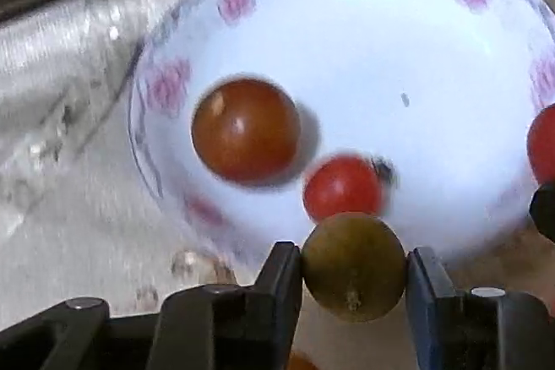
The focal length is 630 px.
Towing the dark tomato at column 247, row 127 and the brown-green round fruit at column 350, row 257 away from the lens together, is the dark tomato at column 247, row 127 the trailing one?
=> No
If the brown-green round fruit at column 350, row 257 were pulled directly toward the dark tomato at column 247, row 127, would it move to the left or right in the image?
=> Left
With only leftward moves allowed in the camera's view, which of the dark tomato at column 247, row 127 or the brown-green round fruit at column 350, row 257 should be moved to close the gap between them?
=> The brown-green round fruit
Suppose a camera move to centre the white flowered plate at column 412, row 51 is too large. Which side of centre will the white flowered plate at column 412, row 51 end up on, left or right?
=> Left
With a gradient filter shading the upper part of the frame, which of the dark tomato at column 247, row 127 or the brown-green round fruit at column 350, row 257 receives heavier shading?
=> The dark tomato
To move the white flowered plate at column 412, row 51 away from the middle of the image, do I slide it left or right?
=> Right
